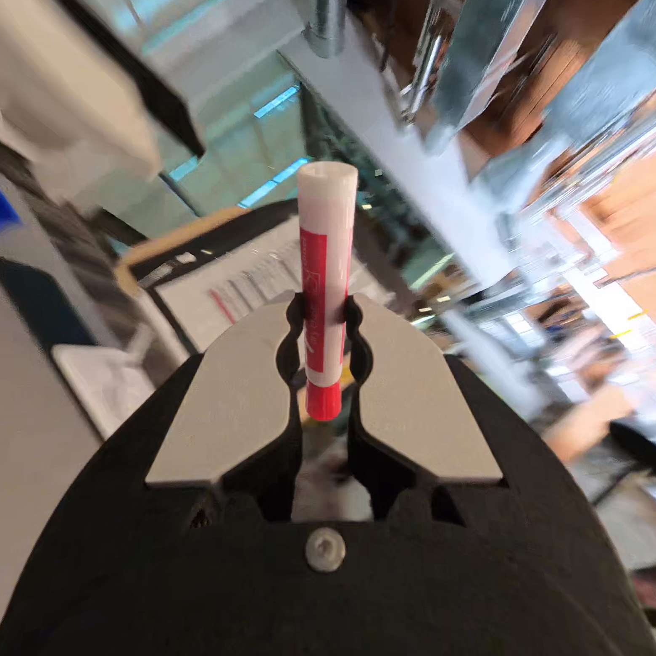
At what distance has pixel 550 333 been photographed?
11.562 ft

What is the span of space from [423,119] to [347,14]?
4.208 feet

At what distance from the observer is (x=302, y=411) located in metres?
0.479

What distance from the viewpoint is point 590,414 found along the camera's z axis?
2699 mm

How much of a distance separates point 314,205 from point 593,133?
2385 mm

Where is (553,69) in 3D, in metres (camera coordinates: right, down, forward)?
(1.577, -1.807, 2.275)

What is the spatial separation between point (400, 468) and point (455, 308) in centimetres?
428.9

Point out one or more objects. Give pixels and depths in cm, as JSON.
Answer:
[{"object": "red-and-white marker", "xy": [324, 277], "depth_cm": 11.7}]

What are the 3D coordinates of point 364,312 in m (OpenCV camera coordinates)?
(0.013, -0.005, 0.113)

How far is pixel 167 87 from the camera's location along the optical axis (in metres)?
0.125

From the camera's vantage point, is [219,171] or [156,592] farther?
[219,171]

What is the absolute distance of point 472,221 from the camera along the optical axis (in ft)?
9.334

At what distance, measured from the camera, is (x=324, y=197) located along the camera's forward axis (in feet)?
0.323

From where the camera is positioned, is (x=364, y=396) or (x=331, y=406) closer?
(x=364, y=396)

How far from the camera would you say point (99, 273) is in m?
2.656

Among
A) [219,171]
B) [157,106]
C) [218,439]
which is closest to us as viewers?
[218,439]

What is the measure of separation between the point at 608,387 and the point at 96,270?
4.165m

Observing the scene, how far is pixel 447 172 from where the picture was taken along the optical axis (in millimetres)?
2889
